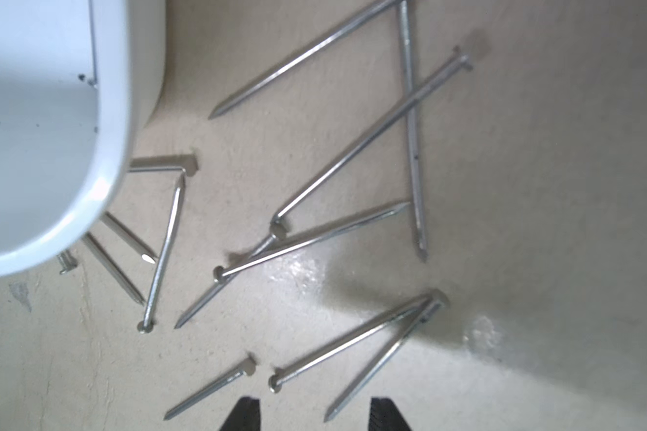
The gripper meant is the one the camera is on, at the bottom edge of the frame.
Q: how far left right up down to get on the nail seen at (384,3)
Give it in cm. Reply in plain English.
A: About 1.8 cm right and 10.0 cm up.
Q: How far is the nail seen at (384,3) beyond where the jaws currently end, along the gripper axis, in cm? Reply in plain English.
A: Around 4.3 cm forward.
